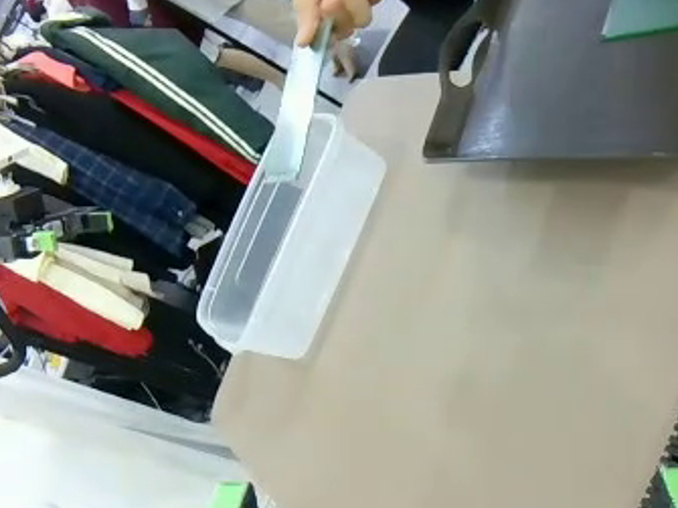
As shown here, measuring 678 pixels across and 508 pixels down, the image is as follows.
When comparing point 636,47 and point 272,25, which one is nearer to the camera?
point 636,47

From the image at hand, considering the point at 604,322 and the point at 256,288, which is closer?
the point at 604,322

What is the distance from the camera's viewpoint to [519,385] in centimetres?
61.9

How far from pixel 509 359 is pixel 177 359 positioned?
6.384 ft

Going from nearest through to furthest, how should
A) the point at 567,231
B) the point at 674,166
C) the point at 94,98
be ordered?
the point at 674,166 < the point at 567,231 < the point at 94,98

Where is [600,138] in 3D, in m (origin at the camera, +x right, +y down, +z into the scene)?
(0.222, -0.101, 0.596)

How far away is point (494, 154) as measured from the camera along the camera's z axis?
726 mm

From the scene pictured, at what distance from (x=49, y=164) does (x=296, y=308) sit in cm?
126.6

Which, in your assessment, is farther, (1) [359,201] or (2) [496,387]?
(1) [359,201]

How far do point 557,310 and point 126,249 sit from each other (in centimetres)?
170.3

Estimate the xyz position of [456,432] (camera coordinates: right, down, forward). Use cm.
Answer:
(10.8, 16.7, 66.7)

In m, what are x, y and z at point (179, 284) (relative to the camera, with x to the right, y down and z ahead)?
(-0.525, 0.095, 2.356)

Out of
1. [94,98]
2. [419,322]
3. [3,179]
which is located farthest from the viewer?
[94,98]

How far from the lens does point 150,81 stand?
1.893m

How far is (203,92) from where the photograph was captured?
1.979m

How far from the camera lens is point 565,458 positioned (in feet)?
1.781

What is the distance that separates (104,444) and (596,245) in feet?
6.032

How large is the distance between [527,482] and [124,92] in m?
1.656

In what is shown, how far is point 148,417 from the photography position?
2478 millimetres

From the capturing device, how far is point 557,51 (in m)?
0.700

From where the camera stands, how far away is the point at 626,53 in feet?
1.974

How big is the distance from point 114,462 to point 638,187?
1863mm

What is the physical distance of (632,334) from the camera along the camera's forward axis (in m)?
0.535
